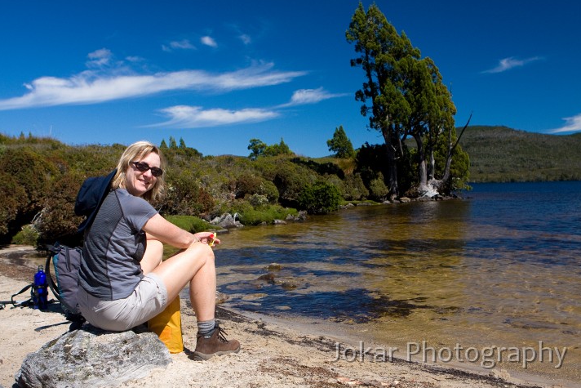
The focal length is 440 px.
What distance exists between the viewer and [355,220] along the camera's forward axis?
23.8 meters

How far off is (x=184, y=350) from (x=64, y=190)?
10.4m

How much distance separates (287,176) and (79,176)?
1958 centimetres

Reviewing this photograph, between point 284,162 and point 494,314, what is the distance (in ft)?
118

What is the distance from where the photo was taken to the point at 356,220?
79.6 feet

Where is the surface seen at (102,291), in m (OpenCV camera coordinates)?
(-1.49, 0.77, 3.49)

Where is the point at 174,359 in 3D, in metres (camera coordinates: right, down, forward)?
(-1.07, 1.52, 4.04)

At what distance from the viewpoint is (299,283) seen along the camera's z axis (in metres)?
9.53

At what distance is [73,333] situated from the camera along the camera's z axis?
11.9ft

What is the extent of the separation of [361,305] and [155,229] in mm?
4969

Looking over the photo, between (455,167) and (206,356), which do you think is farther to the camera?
(455,167)

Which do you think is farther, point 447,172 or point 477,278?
point 447,172

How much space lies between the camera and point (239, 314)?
717 cm

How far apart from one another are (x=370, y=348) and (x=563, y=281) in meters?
5.89

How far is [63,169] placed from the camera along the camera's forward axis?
67.0 feet

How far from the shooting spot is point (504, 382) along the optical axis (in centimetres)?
437

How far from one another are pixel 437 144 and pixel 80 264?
4656cm

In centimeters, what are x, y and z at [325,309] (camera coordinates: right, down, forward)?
(59, 196, 750)

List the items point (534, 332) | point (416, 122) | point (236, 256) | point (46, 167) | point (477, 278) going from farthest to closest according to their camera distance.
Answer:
point (416, 122) > point (46, 167) > point (236, 256) > point (477, 278) > point (534, 332)

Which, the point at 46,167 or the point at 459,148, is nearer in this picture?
the point at 46,167

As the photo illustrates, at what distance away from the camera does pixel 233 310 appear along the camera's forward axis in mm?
7435

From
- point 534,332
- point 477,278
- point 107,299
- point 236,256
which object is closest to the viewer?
point 107,299

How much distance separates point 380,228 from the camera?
791 inches
